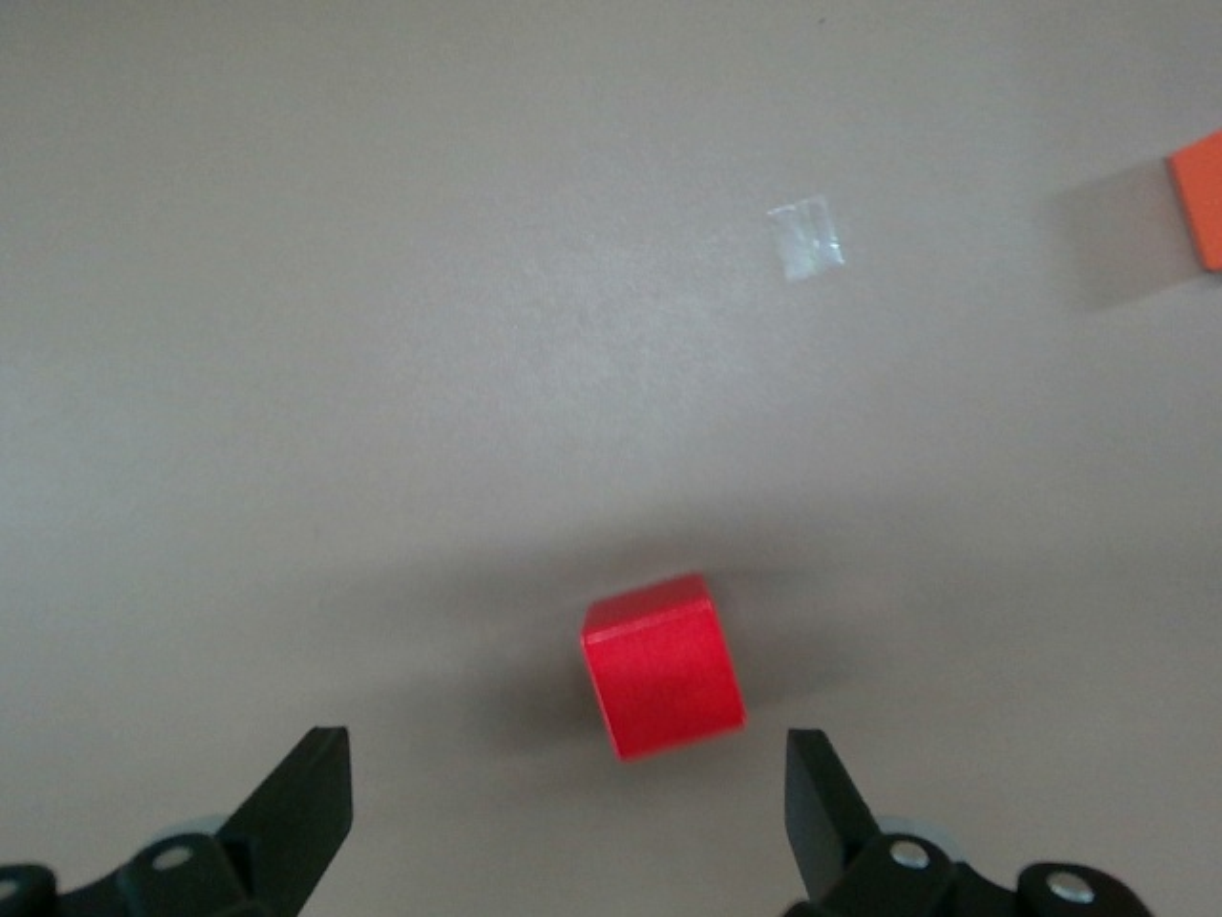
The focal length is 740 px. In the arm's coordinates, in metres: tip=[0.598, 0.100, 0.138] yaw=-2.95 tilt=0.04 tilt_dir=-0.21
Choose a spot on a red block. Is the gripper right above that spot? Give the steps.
Red block: pixel (652, 640)
Where the gripper would land: (600, 618)
Error right in the picture ≈ 0.018 m
Error up in the picture ≈ -0.006 m
Picture right, in the arm's axes = (cos(yaw), sin(yaw)) = (cos(-2.95), sin(-2.95)) = (-0.982, -0.190)
Picture up, in the arm's axes = (-sin(yaw), cos(yaw)) = (0.190, -0.982)
Move = error right · picture right + error up · picture up = 0.018 · (-0.982, -0.190) + (-0.006) · (0.190, -0.982) = (-0.019, 0.002) m
Target = tip + move = (0.598, 0.100) + (-0.019, 0.002) = (0.579, 0.102) m
Distance to move = √((-0.019)² + 0.002²) = 0.019 m
Lined up (within 0.02 m)? 0.019 < 0.02, so yes
